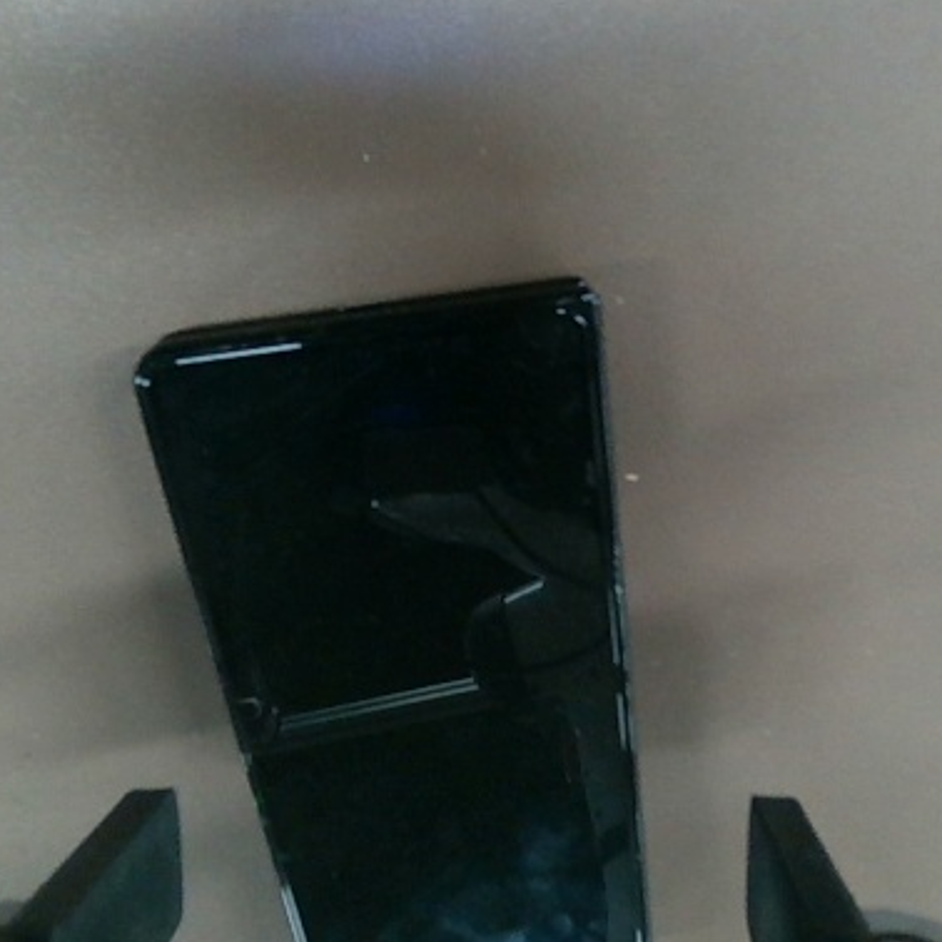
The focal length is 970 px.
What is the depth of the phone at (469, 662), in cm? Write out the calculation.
True span ≈ 7.0 cm
Edges: (225, 697), (623, 641)
Span in the image = √((623 - 225)² + (697 - 641)²) = 402 px
Distance from the camera = focal length × true span / span in the image = 970 × 7.0 / 402 = 16.9 cm
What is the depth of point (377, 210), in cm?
14.8
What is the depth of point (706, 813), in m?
0.21
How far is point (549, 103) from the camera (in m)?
0.14
